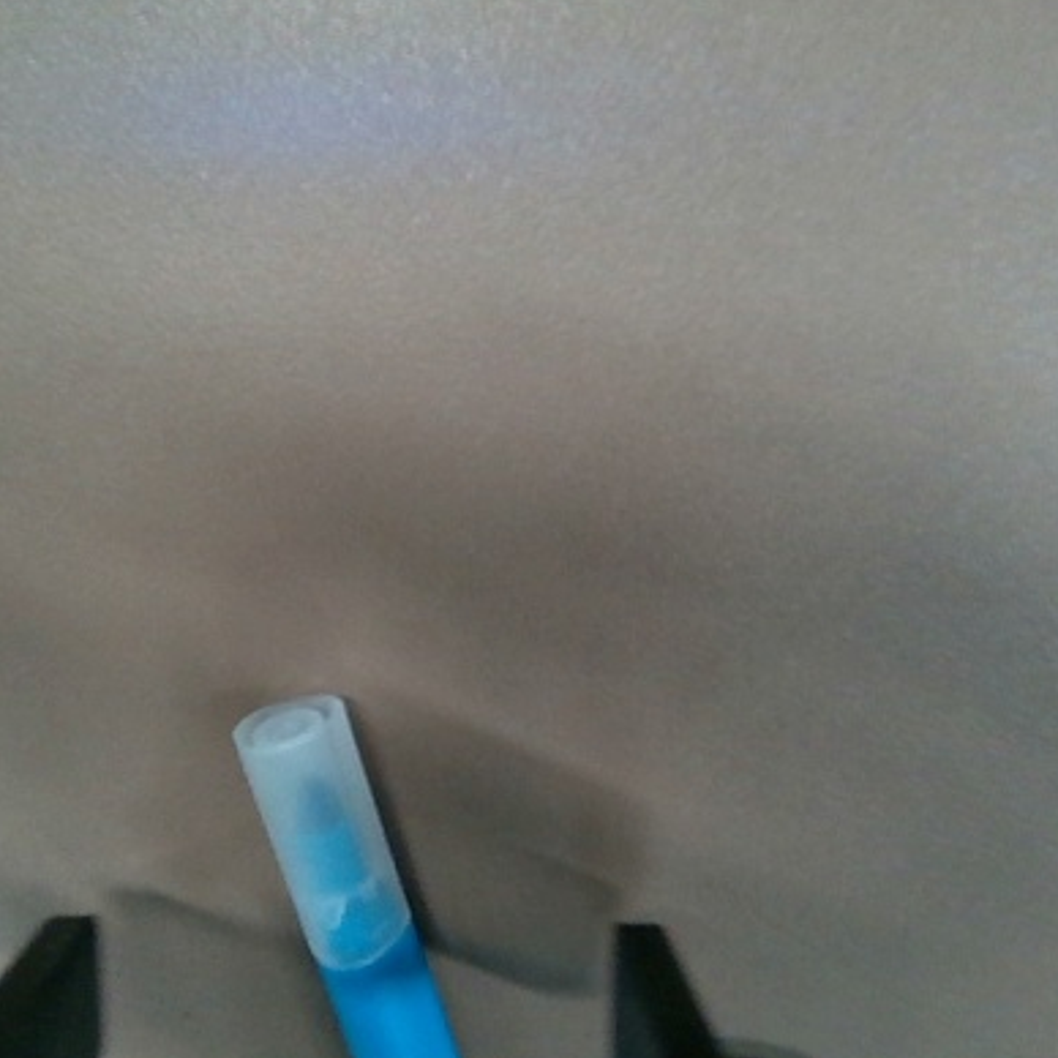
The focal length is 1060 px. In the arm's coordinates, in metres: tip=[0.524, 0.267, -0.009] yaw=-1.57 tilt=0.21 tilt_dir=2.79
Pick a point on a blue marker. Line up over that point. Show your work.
Blue marker: pixel (402, 1053)
Where the gripper would land: (365, 963)
Offset right in the picture ≈ 0.007 m
Offset up in the picture ≈ -0.004 m
Picture right, in the arm's axes = (cos(yaw), sin(yaw)) = (cos(-1.57), sin(-1.57)) = (0.001, -1.000)
Picture up, in the arm's axes = (-sin(yaw), cos(yaw)) = (1.000, 0.001)
Move = offset right × picture right + offset up × picture up = 0.007 × (0.001, -1.000) + (-0.004) × (1.000, 0.001) = (-0.004, -0.007) m
Goal = tip + move = (0.524, 0.267) + (-0.004, -0.007) = (0.520, 0.260) m
Length of the move = √((-0.004)² + (-0.007)²) = 0.008 m
Lined up to begin with (within 0.02 m)? 0.008 < 0.02, so yes
